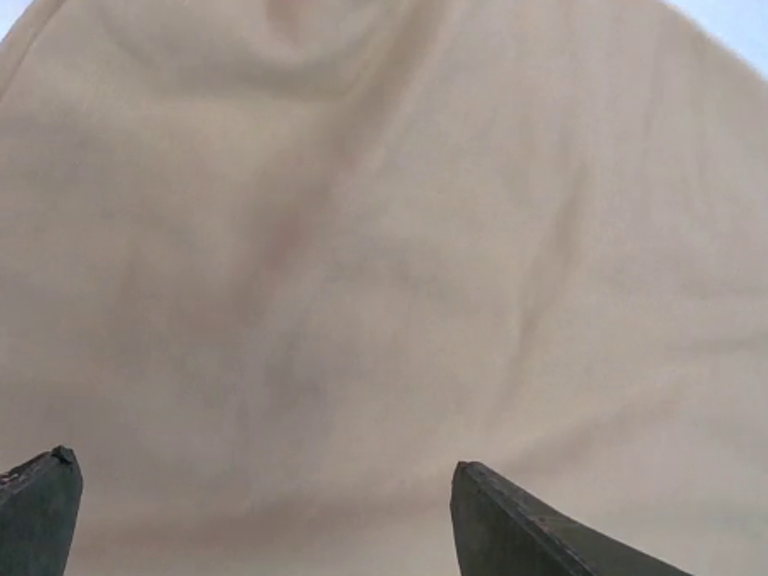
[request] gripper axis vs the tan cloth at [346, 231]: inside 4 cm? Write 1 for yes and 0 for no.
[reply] 1
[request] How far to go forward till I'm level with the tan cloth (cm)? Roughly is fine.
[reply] 9 cm from the fingertips.
